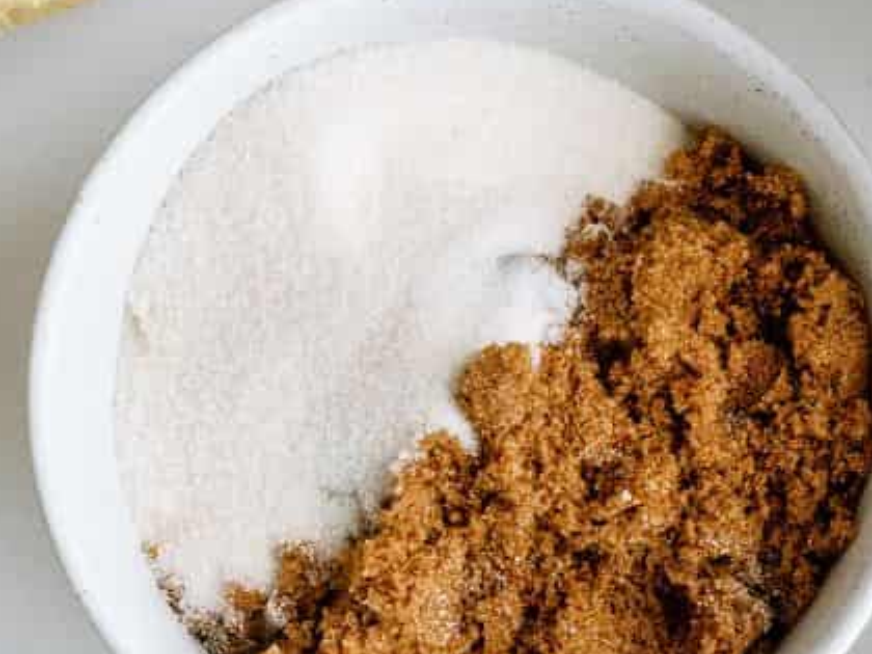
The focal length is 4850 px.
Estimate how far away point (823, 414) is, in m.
0.699
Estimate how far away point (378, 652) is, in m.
0.696
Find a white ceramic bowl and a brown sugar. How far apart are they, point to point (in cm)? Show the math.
White ceramic bowl: pixel (412, 17), depth ≈ 70.5 cm
Brown sugar: pixel (603, 503), depth ≈ 69.8 cm
Gap in the image plane ≈ 7.6 cm
Depth gap = 70.5 − 69.8 = 0.7 cm
Distance = √(gap in the image plane² + depth gap²) = √(7.6² + 0.7²) = 7.6 cm
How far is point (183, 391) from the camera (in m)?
0.705
